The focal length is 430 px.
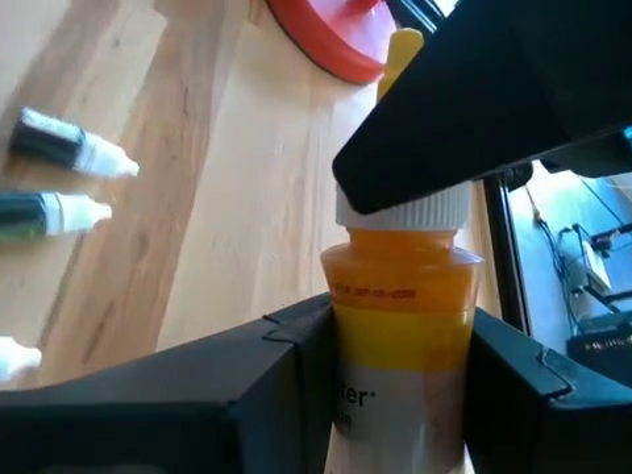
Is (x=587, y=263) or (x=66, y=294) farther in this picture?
(x=587, y=263)

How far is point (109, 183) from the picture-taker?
0.694 feet

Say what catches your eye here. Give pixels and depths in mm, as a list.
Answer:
- orange shoulder (402, 296): 78 mm

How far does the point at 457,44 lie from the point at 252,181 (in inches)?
8.21

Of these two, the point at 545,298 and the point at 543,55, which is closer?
the point at 543,55

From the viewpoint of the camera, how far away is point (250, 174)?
26.9 centimetres

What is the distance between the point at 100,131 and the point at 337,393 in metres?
0.189

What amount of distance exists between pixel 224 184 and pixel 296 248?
58mm

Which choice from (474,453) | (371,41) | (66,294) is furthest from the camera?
(371,41)

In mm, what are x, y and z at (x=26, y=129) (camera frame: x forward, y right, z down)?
(182, -116, -43)

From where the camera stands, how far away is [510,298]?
1.362 feet

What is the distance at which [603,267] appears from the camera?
297.5 centimetres

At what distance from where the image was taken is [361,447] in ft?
0.276

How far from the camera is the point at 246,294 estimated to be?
23.9cm

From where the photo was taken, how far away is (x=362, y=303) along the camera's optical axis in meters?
0.082

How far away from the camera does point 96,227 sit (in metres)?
0.201

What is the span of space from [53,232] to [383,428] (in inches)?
6.21

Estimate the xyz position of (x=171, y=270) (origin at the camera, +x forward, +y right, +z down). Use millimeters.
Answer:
(216, -70, 16)
